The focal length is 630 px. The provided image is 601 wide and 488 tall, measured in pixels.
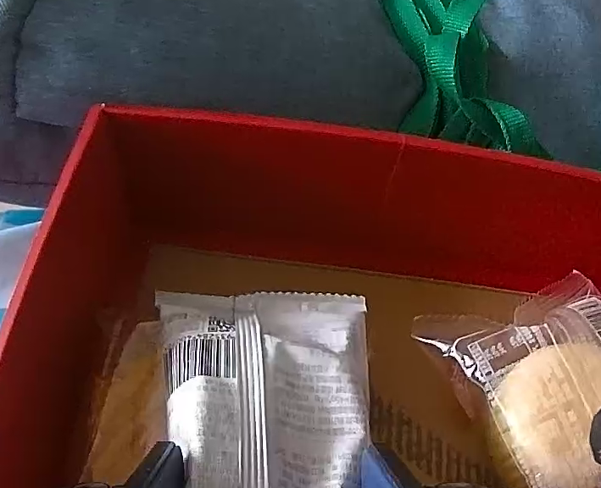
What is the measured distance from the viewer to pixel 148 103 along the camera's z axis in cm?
23.4

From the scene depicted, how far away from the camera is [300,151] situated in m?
0.230

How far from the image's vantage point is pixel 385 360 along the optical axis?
24.5 cm

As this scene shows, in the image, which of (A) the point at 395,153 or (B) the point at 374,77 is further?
(B) the point at 374,77

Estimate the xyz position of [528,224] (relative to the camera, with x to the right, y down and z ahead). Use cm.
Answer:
(9.2, -0.9, 24.5)

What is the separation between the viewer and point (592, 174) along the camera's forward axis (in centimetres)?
22.7

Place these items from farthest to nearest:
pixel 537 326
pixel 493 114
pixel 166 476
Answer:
pixel 493 114
pixel 537 326
pixel 166 476

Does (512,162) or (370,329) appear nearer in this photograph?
(512,162)

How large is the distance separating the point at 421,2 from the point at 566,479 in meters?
0.235

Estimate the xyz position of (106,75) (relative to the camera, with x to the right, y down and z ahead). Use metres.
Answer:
(-0.073, -0.065, 0.228)

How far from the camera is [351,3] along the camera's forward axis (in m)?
0.288

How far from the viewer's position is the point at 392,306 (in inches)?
10.26

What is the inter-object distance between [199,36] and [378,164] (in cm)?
8.8

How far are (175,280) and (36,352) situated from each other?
0.088 m

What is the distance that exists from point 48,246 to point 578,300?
0.594ft

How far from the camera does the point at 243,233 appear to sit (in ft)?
0.861

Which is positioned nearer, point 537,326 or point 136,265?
point 537,326

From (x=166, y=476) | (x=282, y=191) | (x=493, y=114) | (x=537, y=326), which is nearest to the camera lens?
(x=166, y=476)

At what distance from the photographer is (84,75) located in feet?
0.744

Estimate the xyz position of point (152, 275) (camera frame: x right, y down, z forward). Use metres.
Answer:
(-0.061, 0.013, 0.258)

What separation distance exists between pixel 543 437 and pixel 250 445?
0.337 ft

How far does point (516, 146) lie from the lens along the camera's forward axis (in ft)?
0.906

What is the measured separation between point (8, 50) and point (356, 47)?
149 millimetres
